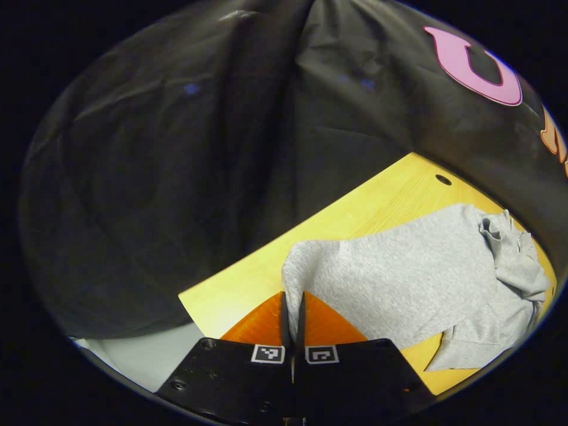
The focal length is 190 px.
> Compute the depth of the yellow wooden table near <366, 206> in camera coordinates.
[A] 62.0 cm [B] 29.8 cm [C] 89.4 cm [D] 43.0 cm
[B]
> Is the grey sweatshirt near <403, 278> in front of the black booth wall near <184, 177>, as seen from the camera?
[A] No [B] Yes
[B]
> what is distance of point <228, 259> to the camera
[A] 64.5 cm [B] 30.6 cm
[A]
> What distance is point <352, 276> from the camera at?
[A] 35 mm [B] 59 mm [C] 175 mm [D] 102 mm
[C]
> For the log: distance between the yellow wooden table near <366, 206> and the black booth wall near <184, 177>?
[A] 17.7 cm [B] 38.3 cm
[B]
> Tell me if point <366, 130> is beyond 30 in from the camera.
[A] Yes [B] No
[B]
